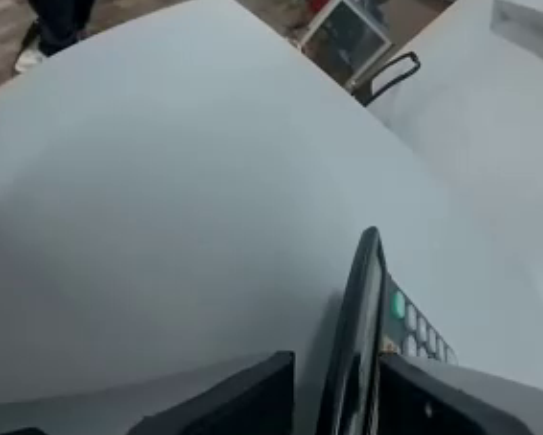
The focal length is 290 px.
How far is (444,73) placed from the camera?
1.424 metres

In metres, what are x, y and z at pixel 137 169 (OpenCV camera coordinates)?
(-0.069, -0.024, 0.146)

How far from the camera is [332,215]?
215 mm

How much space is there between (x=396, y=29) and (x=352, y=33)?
0.687m

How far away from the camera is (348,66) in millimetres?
3167

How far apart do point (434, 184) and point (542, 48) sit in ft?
3.968

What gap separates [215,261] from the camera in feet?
0.474

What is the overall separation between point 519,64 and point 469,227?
116.6 cm

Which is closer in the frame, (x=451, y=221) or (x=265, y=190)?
(x=265, y=190)

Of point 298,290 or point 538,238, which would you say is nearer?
point 298,290

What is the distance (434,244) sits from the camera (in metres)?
0.298

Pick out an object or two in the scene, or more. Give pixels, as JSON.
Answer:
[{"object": "calculator", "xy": [363, 322]}]

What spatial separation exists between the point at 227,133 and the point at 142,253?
0.106 metres

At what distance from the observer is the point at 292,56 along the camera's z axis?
336 mm

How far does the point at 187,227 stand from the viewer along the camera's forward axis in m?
0.145

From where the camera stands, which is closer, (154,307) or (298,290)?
(154,307)

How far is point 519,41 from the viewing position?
0.965 m

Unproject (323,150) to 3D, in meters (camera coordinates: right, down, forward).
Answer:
(0.047, -0.062, 0.259)
